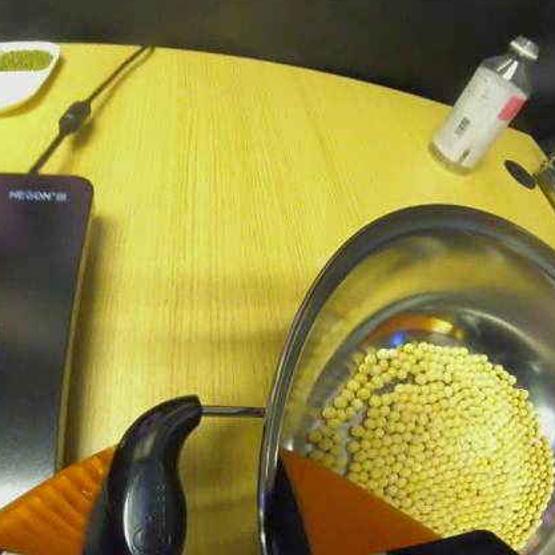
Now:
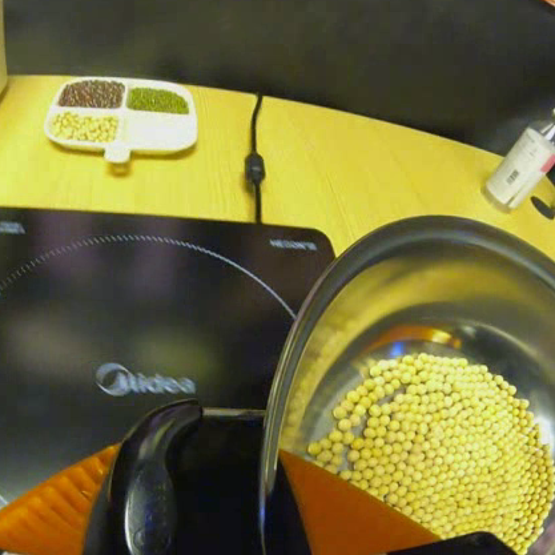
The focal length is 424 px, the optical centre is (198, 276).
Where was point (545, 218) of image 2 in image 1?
[523, 187]
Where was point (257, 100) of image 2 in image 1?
[138, 51]
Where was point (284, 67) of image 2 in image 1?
[175, 14]
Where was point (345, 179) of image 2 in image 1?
[213, 129]
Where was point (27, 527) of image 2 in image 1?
on the gripper
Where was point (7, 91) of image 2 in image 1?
out of view
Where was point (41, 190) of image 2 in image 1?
out of view
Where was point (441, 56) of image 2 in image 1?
out of view
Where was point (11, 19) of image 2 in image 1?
out of view
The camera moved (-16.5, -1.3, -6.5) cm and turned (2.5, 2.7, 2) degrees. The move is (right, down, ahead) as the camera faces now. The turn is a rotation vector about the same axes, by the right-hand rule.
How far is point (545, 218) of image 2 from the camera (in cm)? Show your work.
In image 1: (523, 187)
Lens distortion: too large to triangulate
Depth ≈ 49.6 cm
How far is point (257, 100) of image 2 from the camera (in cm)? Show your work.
In image 1: (138, 51)
Lens distortion: too large to triangulate
Depth ≈ 50.1 cm
